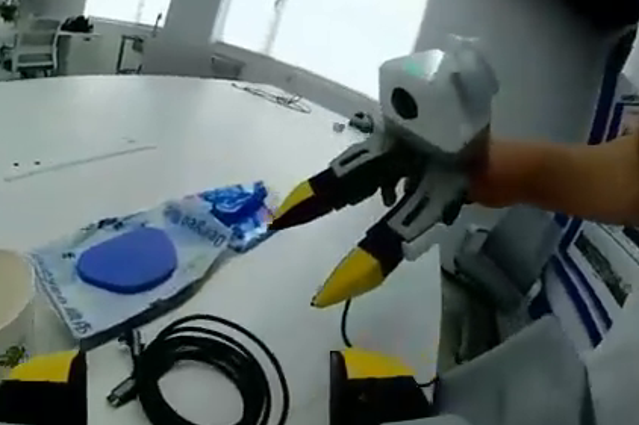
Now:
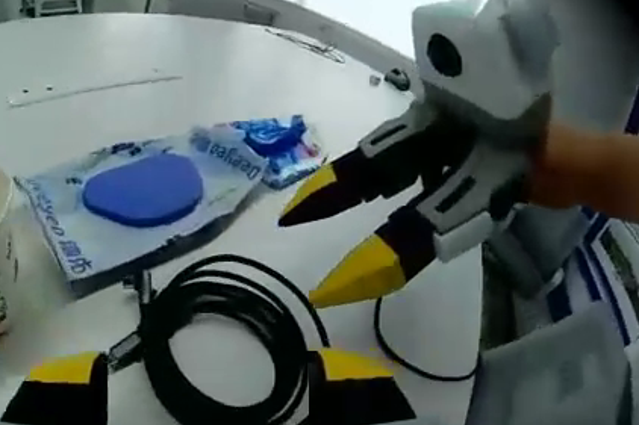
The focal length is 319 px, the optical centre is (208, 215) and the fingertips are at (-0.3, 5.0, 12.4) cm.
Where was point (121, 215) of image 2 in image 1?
[111, 284]
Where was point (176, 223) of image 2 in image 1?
[156, 288]
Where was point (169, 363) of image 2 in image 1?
[159, 399]
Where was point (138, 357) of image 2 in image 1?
[134, 395]
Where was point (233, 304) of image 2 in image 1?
[207, 352]
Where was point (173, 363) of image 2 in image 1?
[162, 399]
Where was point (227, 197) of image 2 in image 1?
[198, 264]
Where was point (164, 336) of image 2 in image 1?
[153, 379]
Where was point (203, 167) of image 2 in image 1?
[176, 238]
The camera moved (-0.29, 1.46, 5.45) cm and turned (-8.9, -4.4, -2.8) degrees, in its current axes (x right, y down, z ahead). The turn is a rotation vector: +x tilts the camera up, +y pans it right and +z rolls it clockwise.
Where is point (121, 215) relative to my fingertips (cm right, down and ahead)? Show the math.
Same point in image 1: (111, 284)
Lens distortion: too large to triangulate
Depth by eye ≈ 22.8 cm
Right of the camera = (x − centre x) × depth / focal length = (121 − 208) × 22.8 / 319 = -6.2 cm
Down from the camera = (y − centre y) × depth / focal length = (215 − 215) × 22.8 / 319 = 0.0 cm
Offset = (right, down, depth) − fingertips = (-6.2, 0.0, 22.8) − (-0.3, 5.0, 12.4) = (-5.9, -5.0, 10.4) cm
Would closing now pinch that exact spot? no
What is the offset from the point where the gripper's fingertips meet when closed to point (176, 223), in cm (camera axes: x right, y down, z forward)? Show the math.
Same point in image 1: (156, 288)
Lens distortion: too large to triangulate
Depth by eye ≈ 24.4 cm
Right of the camera = (x − centre x) × depth / focal length = (176 − 208) × 24.4 / 319 = -2.4 cm
Down from the camera = (y − centre y) × depth / focal length = (223 − 215) × 24.4 / 319 = 0.6 cm
Offset = (right, down, depth) − fingertips = (-2.4, 0.6, 24.4) − (-0.3, 5.0, 12.4) = (-2.1, -4.4, 12.0) cm
Would closing now pinch that exact spot? no
